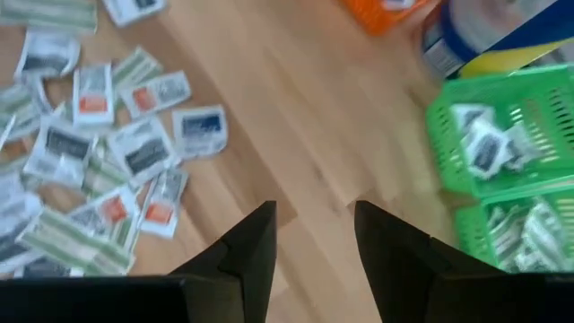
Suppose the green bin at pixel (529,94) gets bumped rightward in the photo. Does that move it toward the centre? no
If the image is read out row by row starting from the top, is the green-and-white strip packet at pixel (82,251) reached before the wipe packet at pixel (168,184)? no
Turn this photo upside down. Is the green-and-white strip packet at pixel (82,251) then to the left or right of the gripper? right
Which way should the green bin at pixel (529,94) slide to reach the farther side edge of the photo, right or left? left
